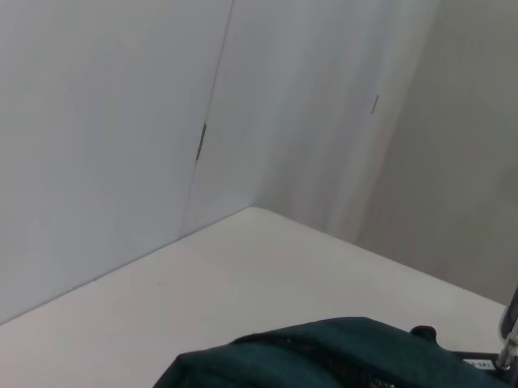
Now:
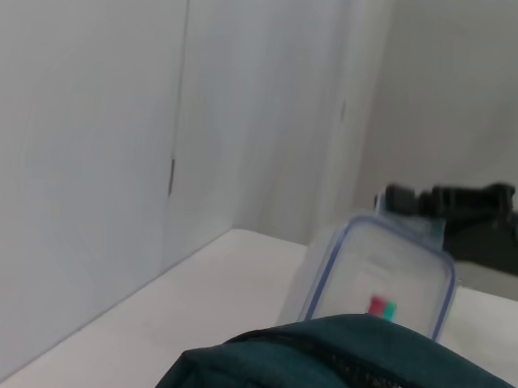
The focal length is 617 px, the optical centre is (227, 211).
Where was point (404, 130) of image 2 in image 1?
[434, 128]
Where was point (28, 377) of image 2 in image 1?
[42, 322]
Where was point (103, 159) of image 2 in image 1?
[135, 119]
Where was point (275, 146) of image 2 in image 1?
[303, 128]
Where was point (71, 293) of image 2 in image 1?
[90, 246]
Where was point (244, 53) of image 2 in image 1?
[284, 29]
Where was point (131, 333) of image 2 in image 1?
[144, 293]
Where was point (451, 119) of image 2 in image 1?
[482, 122]
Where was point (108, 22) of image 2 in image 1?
out of view
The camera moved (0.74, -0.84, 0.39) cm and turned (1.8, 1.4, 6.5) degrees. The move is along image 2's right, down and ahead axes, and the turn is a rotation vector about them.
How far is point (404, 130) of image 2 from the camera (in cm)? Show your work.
Same point in image 1: (434, 128)
Lens distortion: small
With the camera's turn undone = (434, 128) rotated by (-1.8, -1.4, -6.5) degrees = (407, 126)
Disparity in y = 126 - 130 = -4 px, too small to triangulate
Estimated depth ≈ 163.1 cm
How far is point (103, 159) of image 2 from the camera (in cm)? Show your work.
Same point in image 1: (135, 119)
Lens distortion: small
With the camera's turn undone = (135, 119) rotated by (-1.8, -1.4, -6.5) degrees = (111, 150)
Disparity in y = 150 - 159 = -9 px, too small to triangulate
Estimated depth ≈ 56.0 cm
